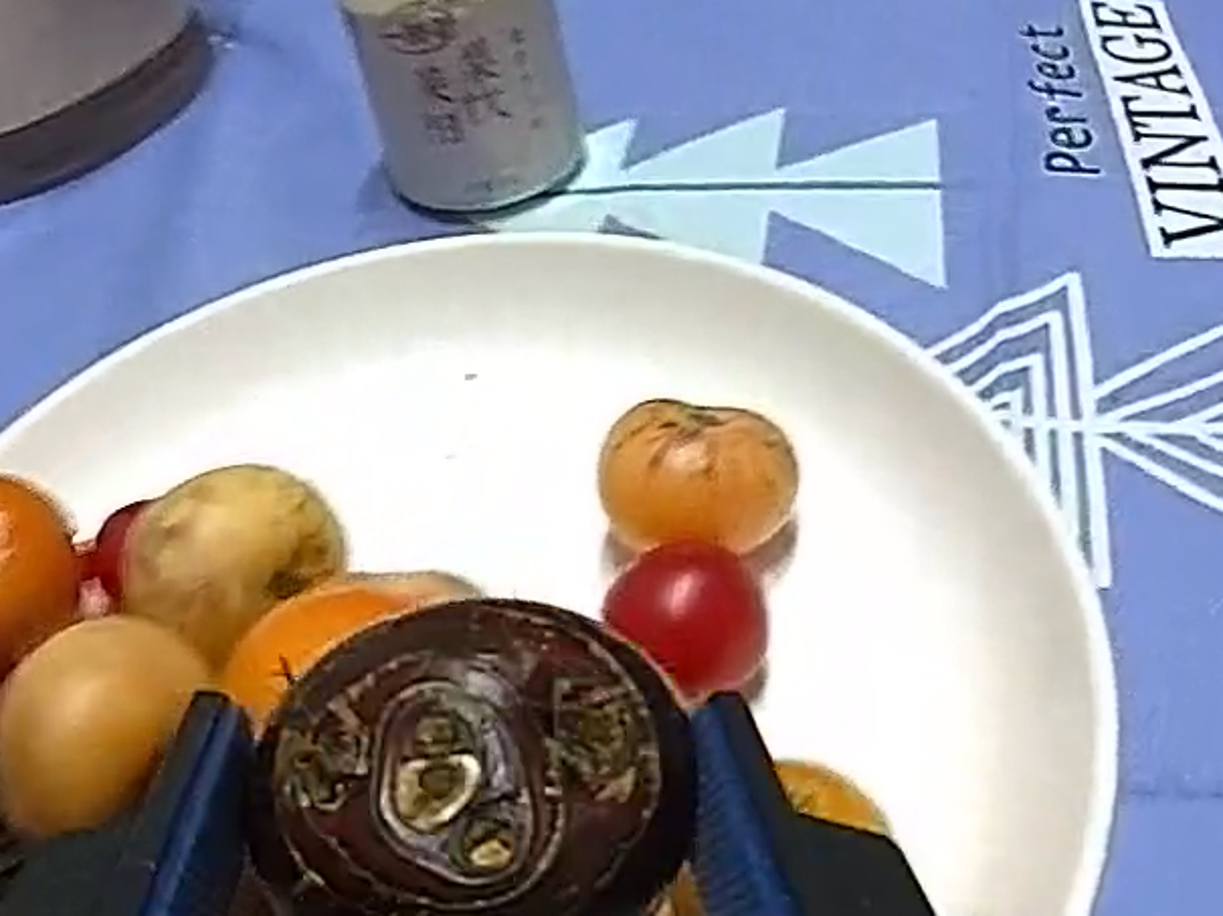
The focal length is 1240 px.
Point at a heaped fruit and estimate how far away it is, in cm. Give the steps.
Pixel: (678, 470)
Endpoints: (597, 470), (797, 481)
Span in the image = sqrt((797 - 597)^2 + (481 - 470)^2) = 200 px
Real span: about 4.0 cm
Distance from the camera = focal length * real span / span in the image = 1240 * 4.0 / 200 = 24.8 cm
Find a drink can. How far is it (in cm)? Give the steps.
Pixel: (453, 15)
Endpoints: (362, 77), (558, 28)
Span in the image = sqrt((558 - 362)^2 + (77 - 28)^2) = 202 px
Real span: about 6.1 cm
Distance from the camera = focal length * real span / span in the image = 1240 * 6.1 / 202 = 37.4 cm
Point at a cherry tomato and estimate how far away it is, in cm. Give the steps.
Pixel: (688, 599)
Endpoints: (636, 557), (757, 668)
Span in the image = sqrt((757 - 636)^2 + (668 - 557)^2) = 164 px
Real span: about 3.0 cm
Distance from the camera = focal length * real span / span in the image = 1240 * 3.0 / 164 = 22.7 cm
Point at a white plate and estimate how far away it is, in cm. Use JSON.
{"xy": [453, 379], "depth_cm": 31.0}
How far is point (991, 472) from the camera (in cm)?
22.3
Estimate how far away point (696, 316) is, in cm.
28.4
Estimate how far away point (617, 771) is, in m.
0.10
